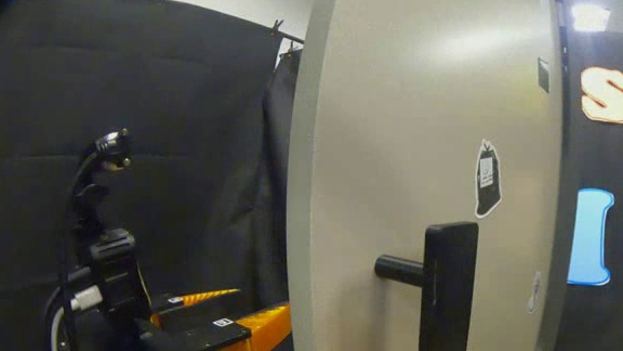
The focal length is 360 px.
Give the depth of pixel [416, 142] relative to the camera.
14.6 centimetres.
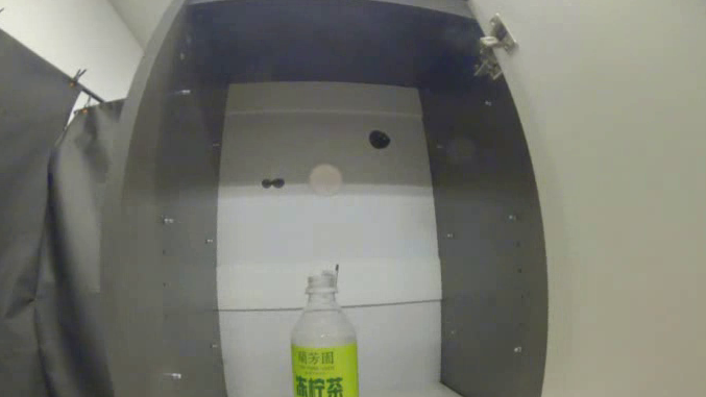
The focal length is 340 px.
Give the depth of pixel [229, 370] relative to the camera.
43.1 centimetres.
